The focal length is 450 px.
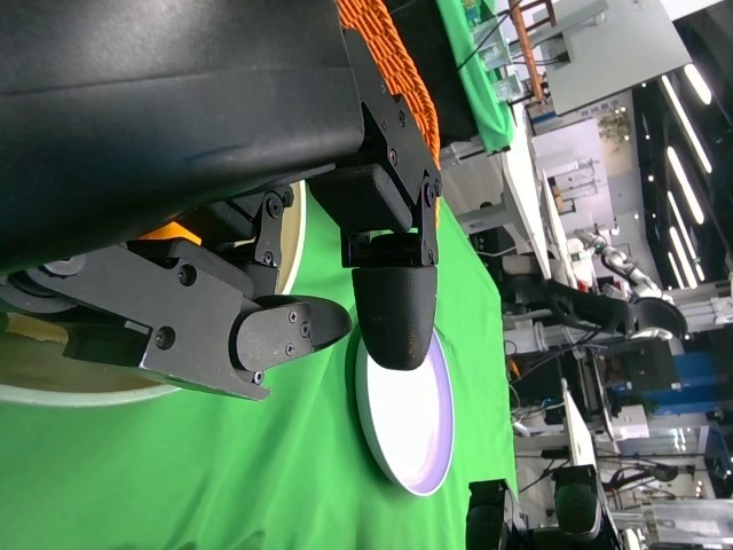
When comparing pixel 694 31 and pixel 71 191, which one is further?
pixel 694 31

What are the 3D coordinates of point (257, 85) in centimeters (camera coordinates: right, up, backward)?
(-1.7, 2.8, -6.5)

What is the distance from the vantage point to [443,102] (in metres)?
1.03

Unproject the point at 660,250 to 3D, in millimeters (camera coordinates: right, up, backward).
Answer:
(3453, 310, -5357)

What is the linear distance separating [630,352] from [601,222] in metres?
2.63

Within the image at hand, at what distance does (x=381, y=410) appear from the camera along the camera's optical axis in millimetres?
423

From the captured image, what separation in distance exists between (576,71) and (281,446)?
1.49 metres

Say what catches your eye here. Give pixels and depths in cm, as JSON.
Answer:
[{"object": "plate", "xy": [407, 425], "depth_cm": 46.0}]

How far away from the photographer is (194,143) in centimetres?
5.8

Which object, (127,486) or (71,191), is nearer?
(71,191)

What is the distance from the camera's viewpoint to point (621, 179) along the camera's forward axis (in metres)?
5.42

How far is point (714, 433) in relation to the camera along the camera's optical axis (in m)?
5.13

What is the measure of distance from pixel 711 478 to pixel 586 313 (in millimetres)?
4629

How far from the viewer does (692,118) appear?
16.667ft

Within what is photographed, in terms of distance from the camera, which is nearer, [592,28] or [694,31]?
[592,28]

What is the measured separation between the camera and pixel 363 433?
0.40 meters

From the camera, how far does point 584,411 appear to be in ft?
10.76

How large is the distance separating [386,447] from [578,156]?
575.9cm
